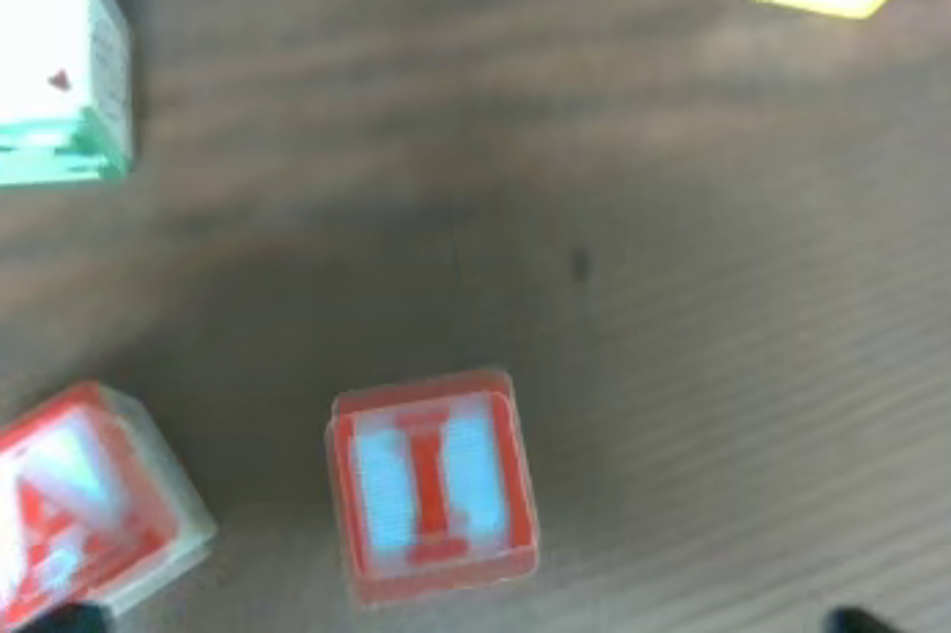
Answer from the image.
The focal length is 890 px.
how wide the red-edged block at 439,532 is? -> It's about 3.0 centimetres across.
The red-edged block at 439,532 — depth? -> Depth: 13.9 centimetres.
